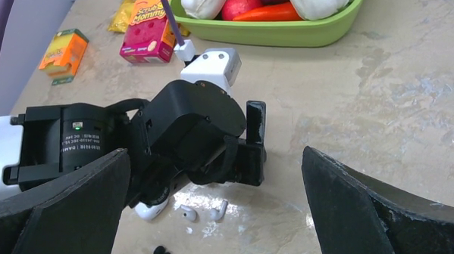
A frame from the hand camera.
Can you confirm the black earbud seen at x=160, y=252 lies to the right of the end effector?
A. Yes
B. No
B.
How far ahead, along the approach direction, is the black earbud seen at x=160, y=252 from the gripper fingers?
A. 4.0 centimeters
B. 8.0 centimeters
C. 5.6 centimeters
A.
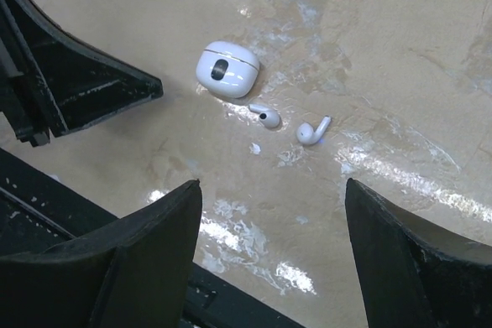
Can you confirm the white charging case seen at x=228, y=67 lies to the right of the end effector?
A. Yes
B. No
B.
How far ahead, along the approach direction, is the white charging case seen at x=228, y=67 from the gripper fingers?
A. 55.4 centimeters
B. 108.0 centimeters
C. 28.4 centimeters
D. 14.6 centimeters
D.
